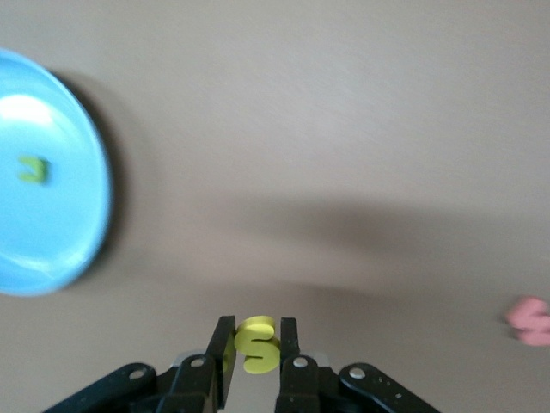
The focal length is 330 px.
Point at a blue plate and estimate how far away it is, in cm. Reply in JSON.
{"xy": [56, 197], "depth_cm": 28.4}
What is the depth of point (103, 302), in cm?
30.1
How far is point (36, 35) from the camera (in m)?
0.270
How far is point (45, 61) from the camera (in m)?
0.273
